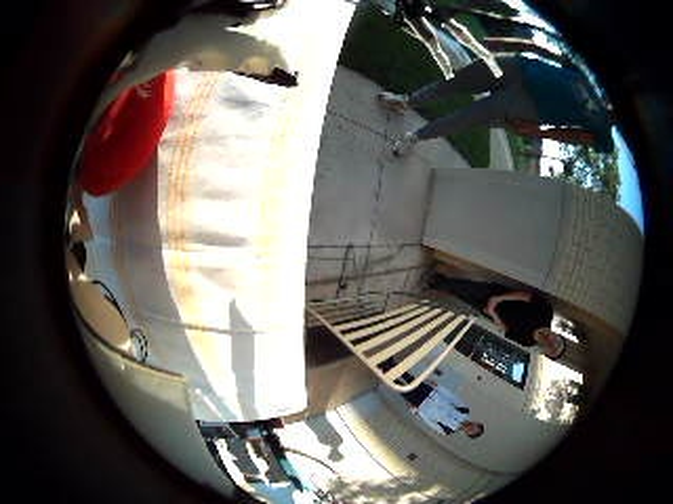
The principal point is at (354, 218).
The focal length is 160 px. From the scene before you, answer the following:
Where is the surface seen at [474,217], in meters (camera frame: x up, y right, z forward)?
(0.111, 1.001, 1.084)

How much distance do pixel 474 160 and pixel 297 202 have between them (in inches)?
113.70

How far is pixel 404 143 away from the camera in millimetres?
1085

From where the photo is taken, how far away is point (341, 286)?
1086 mm

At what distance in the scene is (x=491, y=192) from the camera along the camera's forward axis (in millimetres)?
963

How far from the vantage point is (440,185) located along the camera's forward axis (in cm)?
134.5

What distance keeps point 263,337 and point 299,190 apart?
131mm

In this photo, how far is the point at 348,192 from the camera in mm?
960

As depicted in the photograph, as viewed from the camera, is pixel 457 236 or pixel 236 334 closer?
pixel 236 334

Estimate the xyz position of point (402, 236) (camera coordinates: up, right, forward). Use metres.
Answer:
(-0.047, 0.445, 1.335)

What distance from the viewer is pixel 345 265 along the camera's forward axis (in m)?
1.07

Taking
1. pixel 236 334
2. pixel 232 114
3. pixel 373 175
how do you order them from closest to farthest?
pixel 232 114 < pixel 236 334 < pixel 373 175

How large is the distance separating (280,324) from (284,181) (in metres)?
0.12

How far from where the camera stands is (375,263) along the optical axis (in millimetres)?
1225

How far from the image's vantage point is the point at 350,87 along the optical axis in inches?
30.96

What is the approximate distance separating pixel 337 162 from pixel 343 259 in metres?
0.61

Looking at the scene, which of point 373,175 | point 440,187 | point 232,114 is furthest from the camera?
point 440,187

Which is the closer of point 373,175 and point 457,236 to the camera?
point 373,175

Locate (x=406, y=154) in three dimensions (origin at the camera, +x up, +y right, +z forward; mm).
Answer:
(620, 451, 1164)

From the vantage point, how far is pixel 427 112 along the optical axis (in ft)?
3.83

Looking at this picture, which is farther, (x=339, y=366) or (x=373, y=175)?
(x=339, y=366)

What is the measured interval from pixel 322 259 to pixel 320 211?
0.30 meters

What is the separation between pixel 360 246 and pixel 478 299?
1252 mm
